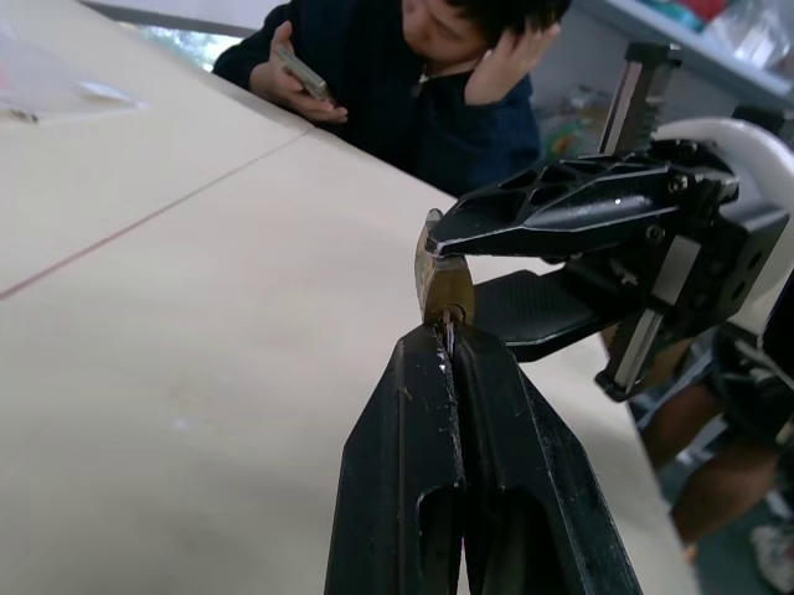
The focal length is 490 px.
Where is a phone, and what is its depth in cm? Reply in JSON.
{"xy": [303, 73], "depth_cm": 56.9}
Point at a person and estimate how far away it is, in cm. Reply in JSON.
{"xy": [436, 86], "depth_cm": 61.6}
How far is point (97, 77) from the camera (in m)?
0.433
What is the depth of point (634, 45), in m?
0.131
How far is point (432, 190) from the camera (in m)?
0.627
